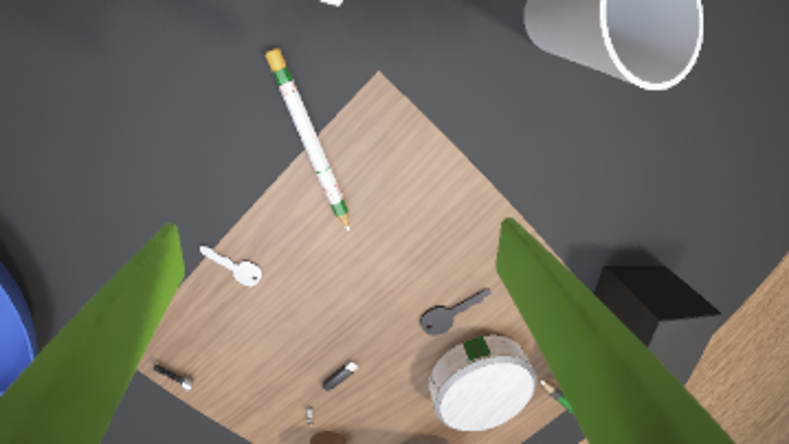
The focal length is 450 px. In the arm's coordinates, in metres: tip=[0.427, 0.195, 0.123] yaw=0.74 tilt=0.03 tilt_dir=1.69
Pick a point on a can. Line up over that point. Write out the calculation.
Can: at (482, 383)
Going straight down, the gripper lands at: (333, 121)
Error right in the picture ~ 0.108 m
Error up in the picture ~ -0.191 m
Picture right, in the arm's axes = (cos(yaw), sin(yaw)) = (cos(0.74), sin(0.74)) = (0.738, 0.674)
Picture up, in the arm's axes = (-sin(yaw), cos(yaw)) = (-0.674, 0.738)
Move = error right * picture right + error up * picture up = 0.108 * (0.738, 0.674) + (-0.191) * (-0.674, 0.738) = (0.208, -0.068) m
New position = tip + move = (0.427, 0.195) + (0.208, -0.068) = (0.635, 0.127) m
Length of the move = sqrt(0.208**2 + (-0.068)**2) = 0.219 m
Lined up before moving (within 0.02 m)? 0.219 >= 0.02, so no
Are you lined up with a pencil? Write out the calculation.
Pencil: at (308, 135)
Going straight down, the gripper lands at: (333, 121)
Error right in the picture ~ -0.015 m
Error up in the picture ~ -0.006 m
Picture right, in the arm's axes = (cos(yaw), sin(yaw)) = (cos(0.74), sin(0.74)) = (0.738, 0.674)
Picture up, in the arm's axes = (-sin(yaw), cos(yaw)) = (-0.674, 0.738)
Move = error right * picture right + error up * picture up = -0.015 * (0.738, 0.674) + (-0.006) * (-0.674, 0.738) = (-0.007, -0.015) m
New position = tip + move = (0.427, 0.195) + (-0.007, -0.015) = (0.420, 0.180) m
Length of the move = sqrt((-0.007)**2 + (-0.015)**2) = 0.017 m
Lined up (within 0.02 m)? 0.017 < 0.02, so yes
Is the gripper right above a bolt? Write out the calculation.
Bolt: at (174, 376)
Going straight down, the gripper lands at: (333, 121)
Error right in the picture ~ -0.135 m
Error up in the picture ~ -0.204 m
Picture right, in the arm's axes = (cos(yaw), sin(yaw)) = (cos(0.74), sin(0.74)) = (0.738, 0.674)
Picture up, in the arm's axes = (-sin(yaw), cos(yaw)) = (-0.674, 0.738)
Move = error right * picture right + error up * picture up = -0.135 * (0.738, 0.674) + (-0.204) * (-0.674, 0.738) = (0.038, -0.242) m
New position = tip + move = (0.427, 0.195) + (0.038, -0.242) = (0.465, -0.047) m
Length of the move = sqrt(0.038**2 + (-0.242)**2) = 0.245 m
Lined up (within 0.02 m)? 0.245 >= 0.02, so no
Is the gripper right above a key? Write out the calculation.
Key: at (240, 269)
Going straight down, the gripper lands at: (333, 121)
Error right in the picture ~ -0.067 m
Error up in the picture ~ -0.101 m
Picture right, in the arm's axes = (cos(yaw), sin(yaw)) = (cos(0.74), sin(0.74)) = (0.738, 0.674)
Picture up, in the arm's axes = (-sin(yaw), cos(yaw)) = (-0.674, 0.738)
Move = error right * picture right + error up * picture up = -0.067 * (0.738, 0.674) + (-0.101) * (-0.674, 0.738) = (0.019, -0.120) m
New position = tip + move = (0.427, 0.195) + (0.019, -0.120) = (0.446, 0.075) m
Length of the move = sqrt(0.019**2 + (-0.120)**2) = 0.121 m
Lined up (within 0.02 m)? 0.121 >= 0.02, so no
